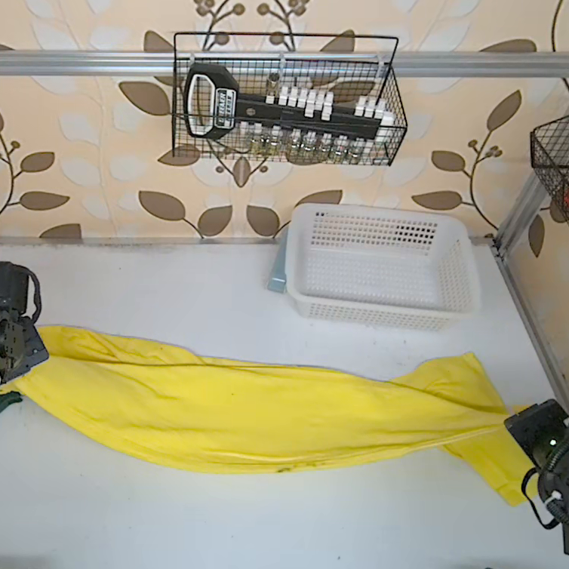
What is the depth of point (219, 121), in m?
0.890
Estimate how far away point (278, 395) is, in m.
0.954
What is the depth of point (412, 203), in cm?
119.2
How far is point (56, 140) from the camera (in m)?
1.068
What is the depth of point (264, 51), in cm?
93.3
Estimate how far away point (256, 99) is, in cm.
85.5
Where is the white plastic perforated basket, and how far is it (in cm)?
(405, 271), 118.0 cm
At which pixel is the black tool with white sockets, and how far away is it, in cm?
(214, 108), 87.2 cm
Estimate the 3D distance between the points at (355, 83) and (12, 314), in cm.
69.0
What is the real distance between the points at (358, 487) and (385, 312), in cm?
33.0
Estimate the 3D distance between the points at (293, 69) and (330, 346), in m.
0.501
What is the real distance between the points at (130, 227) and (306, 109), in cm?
53.7
